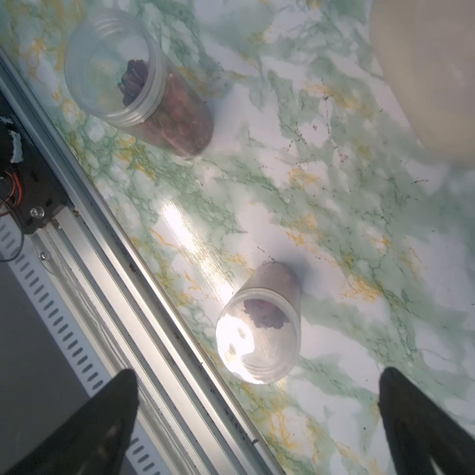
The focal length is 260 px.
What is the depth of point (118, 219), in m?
0.30
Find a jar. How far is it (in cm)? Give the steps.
Location: (126, 84)
Opposite edges: (104, 120), (170, 61)
Size in pixels = sqrt((170 - 104)^2 + (120 - 61)^2) = 89 px
Physical size ≈ 6.0 cm
Distance = focal length * physical size / size in pixels = 260 * 6.0 / 89 = 17.5 cm
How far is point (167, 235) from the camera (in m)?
0.30
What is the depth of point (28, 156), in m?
0.30
